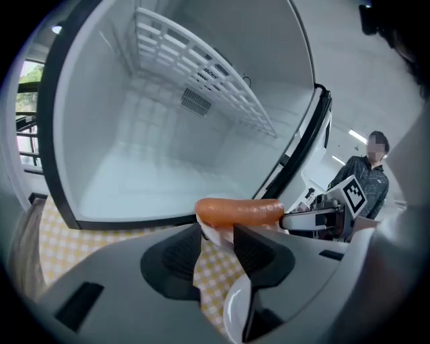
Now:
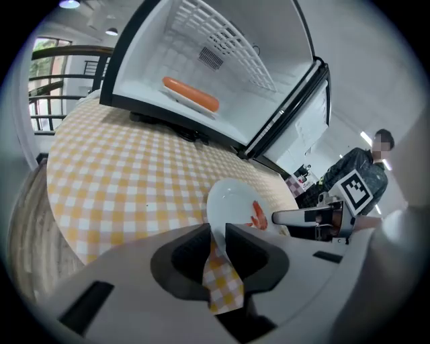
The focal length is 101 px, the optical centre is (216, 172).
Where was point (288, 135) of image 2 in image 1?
[293, 187]
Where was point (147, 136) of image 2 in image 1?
hidden
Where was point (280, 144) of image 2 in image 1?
[285, 197]
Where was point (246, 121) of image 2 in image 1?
[244, 175]
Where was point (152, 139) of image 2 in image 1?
hidden
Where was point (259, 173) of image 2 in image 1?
hidden
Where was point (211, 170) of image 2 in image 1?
[217, 268]
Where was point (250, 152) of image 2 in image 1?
hidden
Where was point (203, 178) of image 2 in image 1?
[211, 285]
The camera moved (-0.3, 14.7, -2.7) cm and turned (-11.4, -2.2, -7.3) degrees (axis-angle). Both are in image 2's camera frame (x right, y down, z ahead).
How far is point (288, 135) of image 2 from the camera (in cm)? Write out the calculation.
In image 1: (293, 187)
Lens distortion: too large to triangulate
Depth ≈ 28.7 cm
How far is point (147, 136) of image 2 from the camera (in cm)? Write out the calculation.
In image 1: hidden, so can't triangulate
Depth ≈ 16.8 cm
